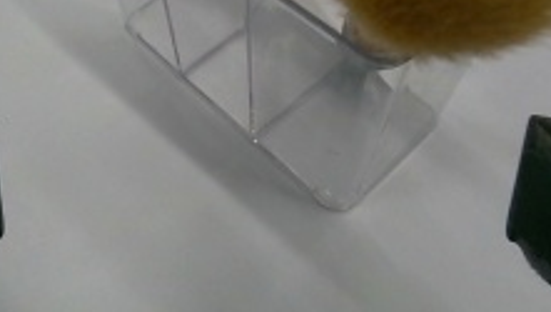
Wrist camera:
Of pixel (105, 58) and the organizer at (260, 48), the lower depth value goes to the organizer at (260, 48).
